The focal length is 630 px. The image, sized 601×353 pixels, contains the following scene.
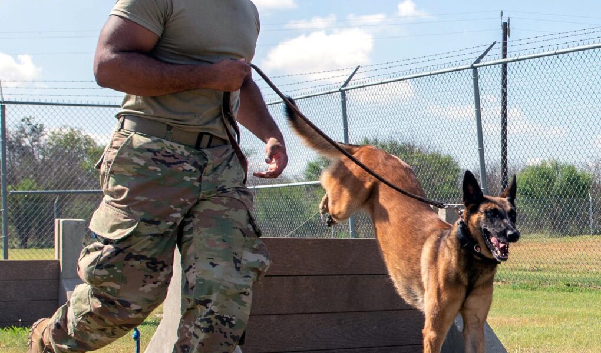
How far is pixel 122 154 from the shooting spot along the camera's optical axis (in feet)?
7.72

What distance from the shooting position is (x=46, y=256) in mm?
10672

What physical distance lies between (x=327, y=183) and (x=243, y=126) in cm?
256

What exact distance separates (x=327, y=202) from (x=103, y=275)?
3478 millimetres

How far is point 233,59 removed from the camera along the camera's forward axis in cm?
250

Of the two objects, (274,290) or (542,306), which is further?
(542,306)

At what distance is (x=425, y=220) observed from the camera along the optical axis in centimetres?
464

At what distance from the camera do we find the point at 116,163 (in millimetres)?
2352

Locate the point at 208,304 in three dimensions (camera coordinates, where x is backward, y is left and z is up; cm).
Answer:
(-225, 33, -45)

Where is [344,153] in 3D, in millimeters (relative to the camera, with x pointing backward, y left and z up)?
(-3453, -243, 127)

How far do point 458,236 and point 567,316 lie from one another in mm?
3098

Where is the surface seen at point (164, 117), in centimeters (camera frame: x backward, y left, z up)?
(-242, 52, 23)

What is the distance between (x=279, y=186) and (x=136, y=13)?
6978 millimetres

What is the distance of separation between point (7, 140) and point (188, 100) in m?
7.32

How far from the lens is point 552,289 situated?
7.78 metres

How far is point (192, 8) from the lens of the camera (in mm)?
2455

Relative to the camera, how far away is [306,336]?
3922 mm

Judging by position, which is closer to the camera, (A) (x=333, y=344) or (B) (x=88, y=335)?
(B) (x=88, y=335)

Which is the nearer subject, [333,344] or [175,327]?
[175,327]

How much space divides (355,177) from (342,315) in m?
1.41

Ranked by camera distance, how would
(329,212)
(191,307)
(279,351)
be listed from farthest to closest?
(329,212) > (279,351) > (191,307)

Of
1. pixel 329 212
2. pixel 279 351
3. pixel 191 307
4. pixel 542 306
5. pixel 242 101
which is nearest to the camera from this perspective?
pixel 191 307

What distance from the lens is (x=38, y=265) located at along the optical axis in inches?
233
